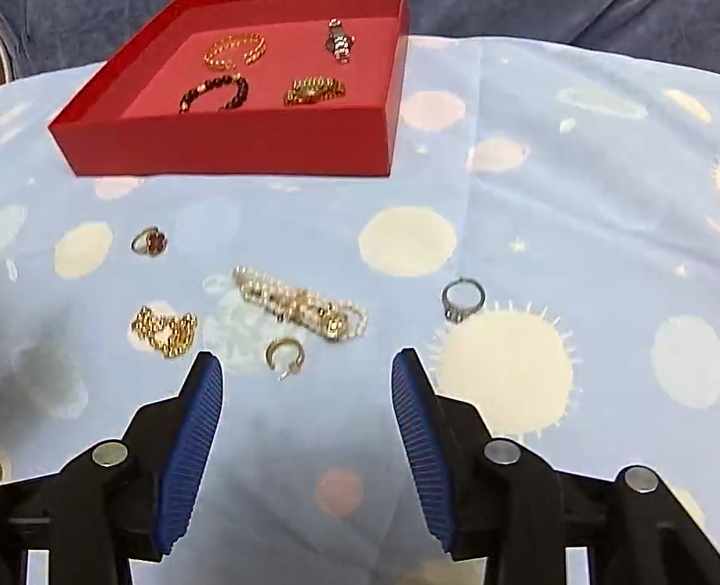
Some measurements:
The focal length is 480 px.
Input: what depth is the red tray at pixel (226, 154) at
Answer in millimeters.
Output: 276 millimeters
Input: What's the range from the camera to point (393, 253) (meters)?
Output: 0.246 meters
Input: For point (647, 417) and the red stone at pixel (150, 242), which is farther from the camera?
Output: the red stone at pixel (150, 242)
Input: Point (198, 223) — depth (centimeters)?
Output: 27.1 centimeters
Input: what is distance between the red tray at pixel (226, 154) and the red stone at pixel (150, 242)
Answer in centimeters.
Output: 7.1 centimeters
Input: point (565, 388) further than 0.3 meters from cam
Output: no
